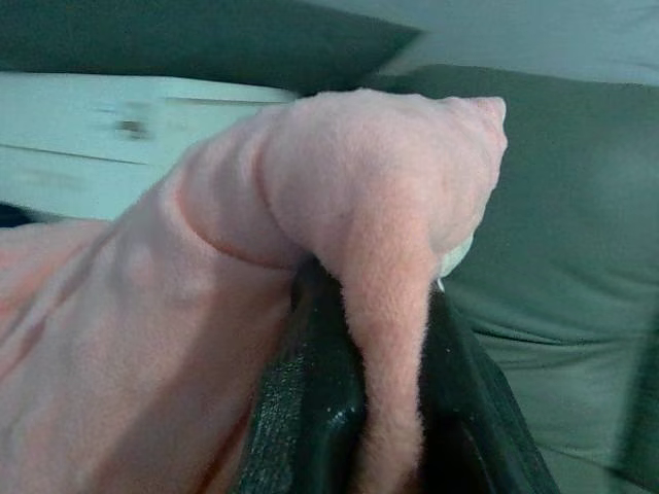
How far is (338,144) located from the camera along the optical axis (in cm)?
7.5

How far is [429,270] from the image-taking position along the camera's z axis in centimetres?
6.4

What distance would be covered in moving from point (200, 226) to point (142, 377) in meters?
0.035

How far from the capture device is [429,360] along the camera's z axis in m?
0.060

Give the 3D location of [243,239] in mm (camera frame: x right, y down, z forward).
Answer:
(-20, -1, 95)

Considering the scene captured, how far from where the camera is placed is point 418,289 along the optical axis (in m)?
0.062

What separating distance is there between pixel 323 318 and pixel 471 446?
0.026 m

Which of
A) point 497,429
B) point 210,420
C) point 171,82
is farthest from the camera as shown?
point 171,82

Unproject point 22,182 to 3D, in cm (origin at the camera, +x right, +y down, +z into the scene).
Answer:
(-42.9, -8.6, 58.0)

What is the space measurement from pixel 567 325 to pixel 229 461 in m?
0.628

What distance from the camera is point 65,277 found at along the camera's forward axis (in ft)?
0.408

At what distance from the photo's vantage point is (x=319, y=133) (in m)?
0.081

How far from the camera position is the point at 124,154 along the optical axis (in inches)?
20.38

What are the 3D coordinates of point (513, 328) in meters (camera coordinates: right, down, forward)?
(0.263, 0.122, 0.607)

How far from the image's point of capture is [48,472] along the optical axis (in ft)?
0.280

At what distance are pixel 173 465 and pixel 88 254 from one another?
0.073 metres

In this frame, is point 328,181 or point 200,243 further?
point 200,243

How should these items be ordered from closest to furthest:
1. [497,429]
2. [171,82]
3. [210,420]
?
[497,429] < [210,420] < [171,82]

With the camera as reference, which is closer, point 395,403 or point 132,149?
point 395,403

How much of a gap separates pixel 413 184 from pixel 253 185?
0.040 meters

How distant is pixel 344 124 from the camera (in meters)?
0.078

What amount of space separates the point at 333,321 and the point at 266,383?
0.013 meters

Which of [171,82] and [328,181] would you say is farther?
[171,82]
